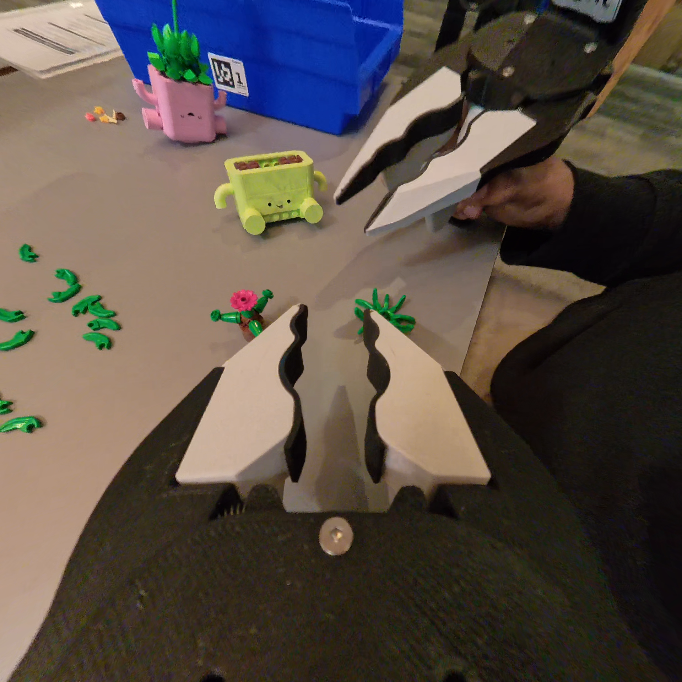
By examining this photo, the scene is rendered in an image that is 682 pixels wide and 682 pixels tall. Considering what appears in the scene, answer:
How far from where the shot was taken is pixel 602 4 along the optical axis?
0.144 meters

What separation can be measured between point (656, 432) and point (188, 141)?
0.424 meters

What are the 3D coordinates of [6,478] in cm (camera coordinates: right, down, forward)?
(-16.6, 6.8, 14.2)

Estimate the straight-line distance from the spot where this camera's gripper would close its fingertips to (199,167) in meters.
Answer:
0.242

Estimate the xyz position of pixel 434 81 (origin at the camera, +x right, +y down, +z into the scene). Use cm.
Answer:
(5.5, -15.3, 16.8)

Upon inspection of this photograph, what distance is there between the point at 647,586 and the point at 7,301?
372 millimetres

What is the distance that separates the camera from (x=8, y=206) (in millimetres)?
231

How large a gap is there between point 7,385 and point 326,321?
0.189 m

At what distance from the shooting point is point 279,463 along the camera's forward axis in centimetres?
6.8

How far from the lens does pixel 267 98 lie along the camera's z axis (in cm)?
31.7

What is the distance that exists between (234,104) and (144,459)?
0.413 metres

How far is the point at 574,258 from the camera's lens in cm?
24.7

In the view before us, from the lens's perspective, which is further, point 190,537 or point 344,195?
point 344,195

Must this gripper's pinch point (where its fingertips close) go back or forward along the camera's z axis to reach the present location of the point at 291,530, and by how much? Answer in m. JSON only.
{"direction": "back", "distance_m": 0.102}

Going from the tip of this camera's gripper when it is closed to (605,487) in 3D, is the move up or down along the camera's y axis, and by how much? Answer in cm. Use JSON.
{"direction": "down", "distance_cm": 8.5}

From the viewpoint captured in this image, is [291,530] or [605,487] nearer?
[291,530]

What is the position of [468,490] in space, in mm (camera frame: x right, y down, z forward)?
(27, 32, 61)

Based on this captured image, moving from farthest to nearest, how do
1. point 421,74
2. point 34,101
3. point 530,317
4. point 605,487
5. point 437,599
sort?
1. point 34,101
2. point 530,317
3. point 421,74
4. point 605,487
5. point 437,599

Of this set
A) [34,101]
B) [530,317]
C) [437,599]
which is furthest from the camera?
[34,101]

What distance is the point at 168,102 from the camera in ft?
0.837

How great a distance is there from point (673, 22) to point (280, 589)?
15.295 feet

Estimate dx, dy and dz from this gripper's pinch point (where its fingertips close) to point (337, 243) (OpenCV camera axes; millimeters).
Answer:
(-3, -68, 91)

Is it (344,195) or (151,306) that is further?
(151,306)

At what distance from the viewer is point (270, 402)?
0.082m

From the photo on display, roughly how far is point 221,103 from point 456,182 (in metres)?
0.273

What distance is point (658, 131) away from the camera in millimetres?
2002

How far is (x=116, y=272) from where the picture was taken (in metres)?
0.209
